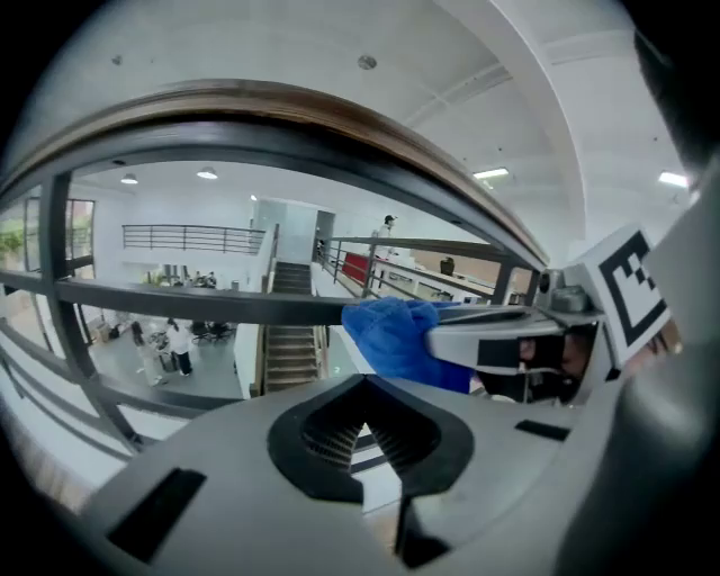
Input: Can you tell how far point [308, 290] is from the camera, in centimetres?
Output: 520.0
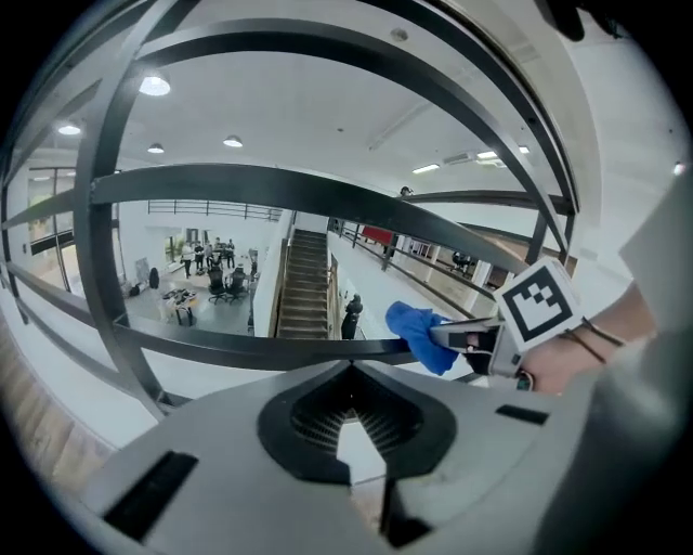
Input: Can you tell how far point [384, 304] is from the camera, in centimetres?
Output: 169.5
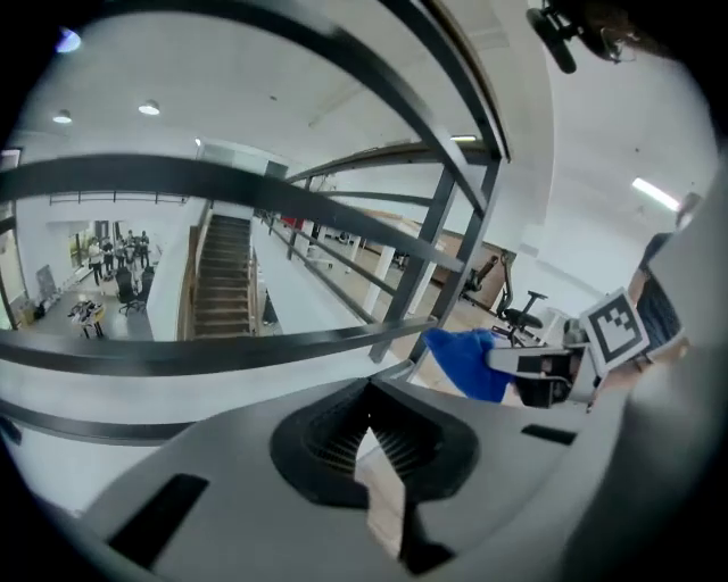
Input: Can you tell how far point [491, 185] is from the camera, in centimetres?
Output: 38.3
